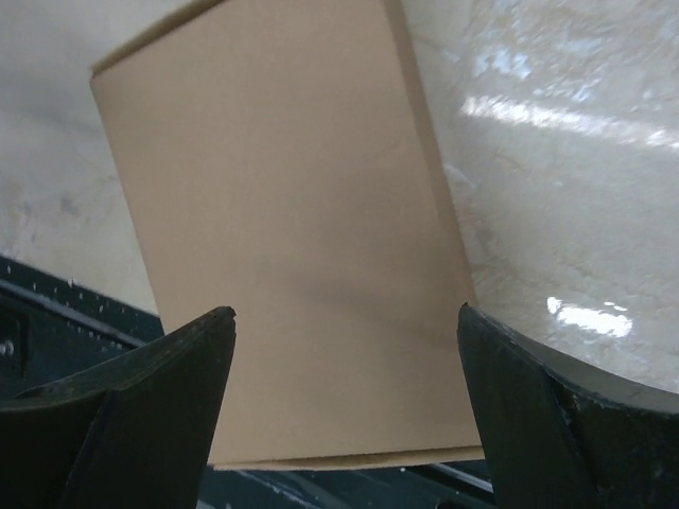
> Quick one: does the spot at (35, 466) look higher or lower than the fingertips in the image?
lower
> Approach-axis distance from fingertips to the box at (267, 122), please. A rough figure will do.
0.11 m
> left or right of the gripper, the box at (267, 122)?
left
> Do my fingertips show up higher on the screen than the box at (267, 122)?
no
